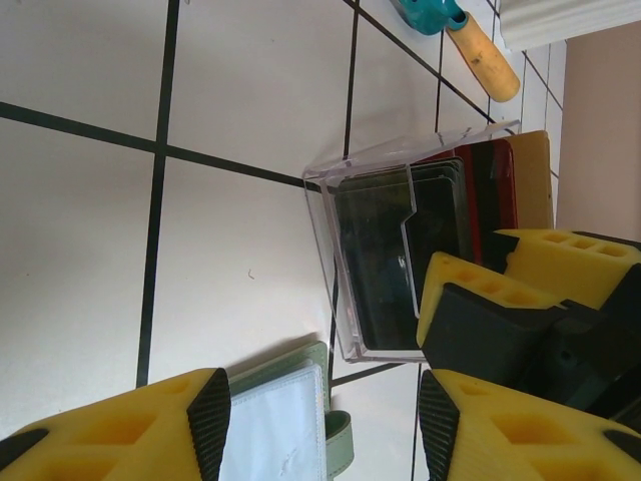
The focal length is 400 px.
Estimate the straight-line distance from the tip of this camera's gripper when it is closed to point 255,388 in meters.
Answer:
0.07

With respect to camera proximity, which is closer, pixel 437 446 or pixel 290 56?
pixel 437 446

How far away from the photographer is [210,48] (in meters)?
0.15

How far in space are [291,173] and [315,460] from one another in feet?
0.43

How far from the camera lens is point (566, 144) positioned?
617 millimetres

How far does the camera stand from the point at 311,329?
7.69 inches

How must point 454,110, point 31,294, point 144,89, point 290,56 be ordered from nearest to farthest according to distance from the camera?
point 31,294 → point 144,89 → point 290,56 → point 454,110

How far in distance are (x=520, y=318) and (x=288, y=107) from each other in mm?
126

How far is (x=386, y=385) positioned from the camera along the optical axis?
0.815 feet

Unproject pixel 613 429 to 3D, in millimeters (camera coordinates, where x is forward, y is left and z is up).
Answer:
(64, -48, -30)

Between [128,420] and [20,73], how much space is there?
3.80 inches

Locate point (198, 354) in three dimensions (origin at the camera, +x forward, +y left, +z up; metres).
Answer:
(0.149, 0.045, -0.042)

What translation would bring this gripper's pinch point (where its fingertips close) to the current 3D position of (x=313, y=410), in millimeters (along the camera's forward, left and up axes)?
(81, 3, -40)

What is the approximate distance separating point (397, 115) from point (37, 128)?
0.19 meters

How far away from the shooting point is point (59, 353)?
0.12 meters

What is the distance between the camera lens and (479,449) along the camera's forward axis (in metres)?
0.06

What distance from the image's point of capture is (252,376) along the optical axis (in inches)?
6.43

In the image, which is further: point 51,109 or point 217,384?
point 51,109

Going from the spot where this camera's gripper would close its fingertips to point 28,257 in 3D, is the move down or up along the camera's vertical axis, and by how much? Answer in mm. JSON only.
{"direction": "up", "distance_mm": 30}

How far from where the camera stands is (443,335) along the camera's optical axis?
5.95 inches

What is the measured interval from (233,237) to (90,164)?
0.06 meters

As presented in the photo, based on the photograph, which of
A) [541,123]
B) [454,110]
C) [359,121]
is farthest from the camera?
[541,123]

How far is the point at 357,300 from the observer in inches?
7.92

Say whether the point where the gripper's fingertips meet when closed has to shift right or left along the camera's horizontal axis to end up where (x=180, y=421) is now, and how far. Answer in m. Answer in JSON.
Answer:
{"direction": "left", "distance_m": 0.025}

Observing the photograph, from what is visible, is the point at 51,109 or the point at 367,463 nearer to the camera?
the point at 51,109

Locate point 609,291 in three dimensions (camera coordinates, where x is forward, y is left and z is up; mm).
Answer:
(153, -114, -19)

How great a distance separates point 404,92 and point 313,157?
0.316ft
